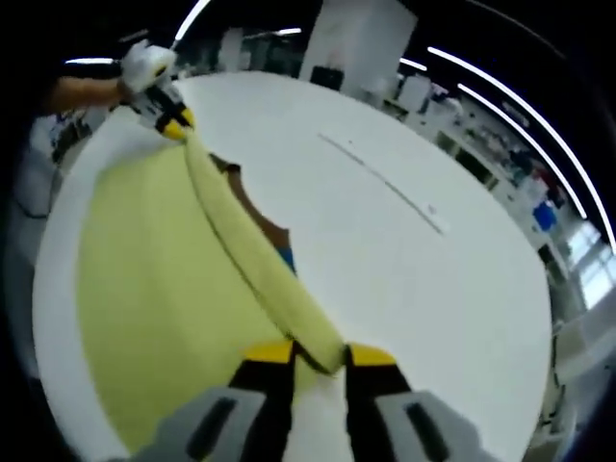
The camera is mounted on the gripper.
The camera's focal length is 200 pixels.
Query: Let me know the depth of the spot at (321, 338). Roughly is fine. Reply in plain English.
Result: 12 centimetres from the camera.
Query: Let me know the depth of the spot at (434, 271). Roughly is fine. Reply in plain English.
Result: 21 centimetres from the camera.
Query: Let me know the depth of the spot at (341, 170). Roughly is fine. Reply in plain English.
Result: 28 centimetres from the camera.
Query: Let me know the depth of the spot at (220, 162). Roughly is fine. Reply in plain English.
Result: 22 centimetres from the camera.
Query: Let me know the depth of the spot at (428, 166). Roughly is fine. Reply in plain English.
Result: 44 centimetres from the camera.
